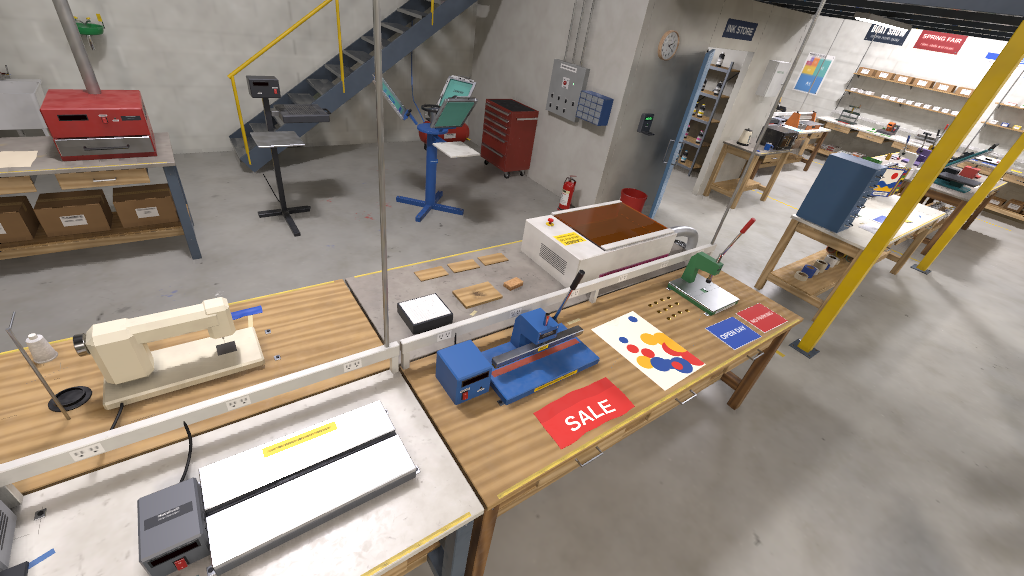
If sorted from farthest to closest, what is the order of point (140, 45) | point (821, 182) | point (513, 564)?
point (140, 45)
point (821, 182)
point (513, 564)

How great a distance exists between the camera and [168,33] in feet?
16.12

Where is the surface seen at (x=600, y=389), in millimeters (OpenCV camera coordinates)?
(410, 470, 2009)

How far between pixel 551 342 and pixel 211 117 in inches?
231.38

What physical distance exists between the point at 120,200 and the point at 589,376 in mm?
4007

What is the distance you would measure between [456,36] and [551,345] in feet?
20.98

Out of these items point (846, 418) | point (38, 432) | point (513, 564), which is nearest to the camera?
point (38, 432)

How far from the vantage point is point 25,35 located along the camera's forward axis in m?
4.34

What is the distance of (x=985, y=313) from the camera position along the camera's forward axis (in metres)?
5.09

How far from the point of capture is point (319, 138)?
642.2cm

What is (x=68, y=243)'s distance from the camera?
134.11 inches

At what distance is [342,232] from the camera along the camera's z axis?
14.895ft

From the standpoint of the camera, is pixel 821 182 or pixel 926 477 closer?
pixel 926 477

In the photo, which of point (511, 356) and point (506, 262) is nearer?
point (511, 356)

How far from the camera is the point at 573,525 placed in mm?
2364

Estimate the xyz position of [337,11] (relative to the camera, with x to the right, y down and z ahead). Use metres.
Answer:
(-1.999, -3.167, 4.967)

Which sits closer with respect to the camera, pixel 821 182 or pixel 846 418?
pixel 846 418

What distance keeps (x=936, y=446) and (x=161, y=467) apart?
4.72 metres

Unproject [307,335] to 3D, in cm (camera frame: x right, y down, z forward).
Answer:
(-95.7, 22.2, 203.0)

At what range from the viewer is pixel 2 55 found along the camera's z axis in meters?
4.32

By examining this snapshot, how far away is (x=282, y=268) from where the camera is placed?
3885 mm

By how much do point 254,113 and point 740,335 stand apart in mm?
6343

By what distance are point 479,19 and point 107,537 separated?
7360mm
